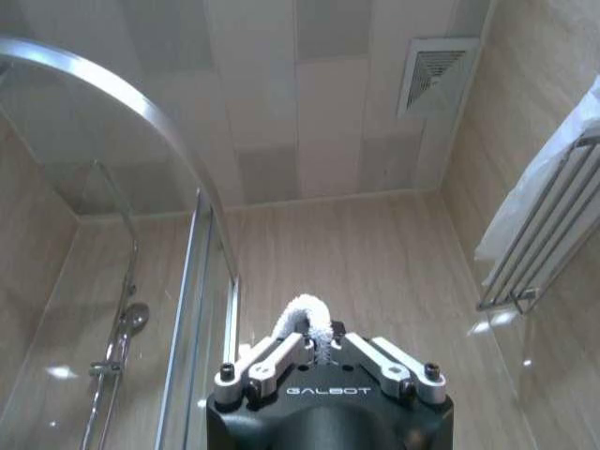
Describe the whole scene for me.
The camera is tilted up in a bathroom with beige walls and a panelled ceiling. A curved metal rail and glass shower enclosure are on the left, with a metal rack holding something white on the right. A black and silver gripper at the bottom has a fuzzy white item at its jaws.
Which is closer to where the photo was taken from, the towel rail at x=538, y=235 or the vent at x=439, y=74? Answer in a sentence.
Comparing the towel rail at x=538, y=235 and the vent at x=439, y=74, the smaller distance from the camera belongs to the towel rail.
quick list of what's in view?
gripper, fuzzy white item, shower head, shower enclosure, metal rack, white cloth or sheet, ceiling vent
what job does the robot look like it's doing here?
It seems to be handling a fuzzy white item in a bathroom, possibly for cleaning.
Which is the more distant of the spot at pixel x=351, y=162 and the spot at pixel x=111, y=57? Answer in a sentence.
Comparing the spot at pixel x=111, y=57 and the spot at pixel x=351, y=162, the more distant object is the spot at pixel x=351, y=162.
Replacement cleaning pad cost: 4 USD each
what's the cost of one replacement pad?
4 USD
